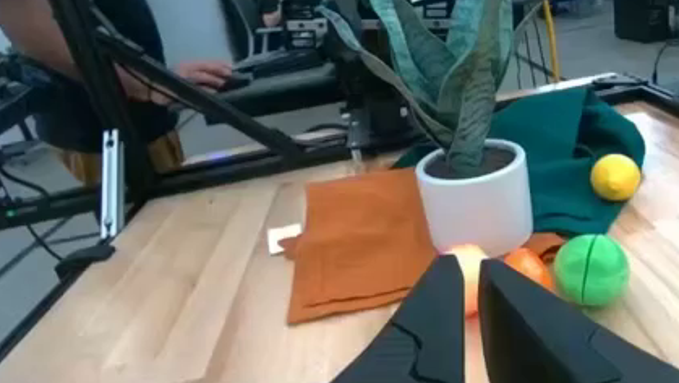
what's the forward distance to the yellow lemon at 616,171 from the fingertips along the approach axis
about 0.365 meters
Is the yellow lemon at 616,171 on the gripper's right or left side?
right
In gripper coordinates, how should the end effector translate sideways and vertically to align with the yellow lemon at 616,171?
right 0.181 meters, down 0.098 meters
